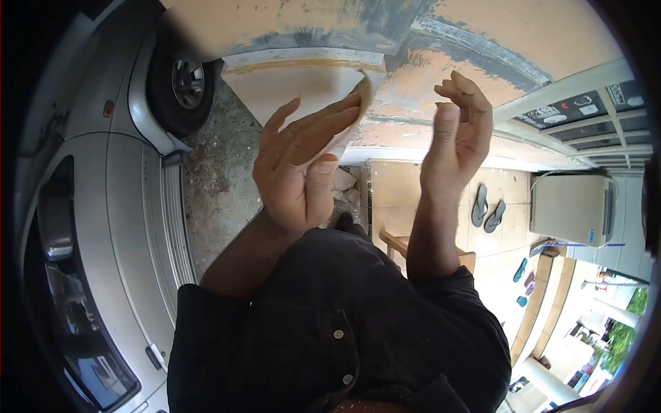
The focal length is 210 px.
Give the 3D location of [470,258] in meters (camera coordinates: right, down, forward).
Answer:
(0.550, 0.213, 0.732)

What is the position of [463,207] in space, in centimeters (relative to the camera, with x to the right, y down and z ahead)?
(84.5, 0.1, 123.9)

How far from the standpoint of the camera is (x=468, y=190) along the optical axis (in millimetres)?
1260

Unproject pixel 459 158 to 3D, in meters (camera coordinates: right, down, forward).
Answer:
(0.121, -0.047, 0.179)

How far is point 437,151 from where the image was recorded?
17.5cm

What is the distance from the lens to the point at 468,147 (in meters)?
0.176

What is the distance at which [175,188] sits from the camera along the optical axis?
98.6 centimetres

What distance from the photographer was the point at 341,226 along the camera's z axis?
140.3 cm

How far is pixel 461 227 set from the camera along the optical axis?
1.258 m

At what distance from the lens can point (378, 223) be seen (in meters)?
1.215

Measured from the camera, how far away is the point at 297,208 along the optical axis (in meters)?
0.172

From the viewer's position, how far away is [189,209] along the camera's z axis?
1.310 metres

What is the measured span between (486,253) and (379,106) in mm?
1473
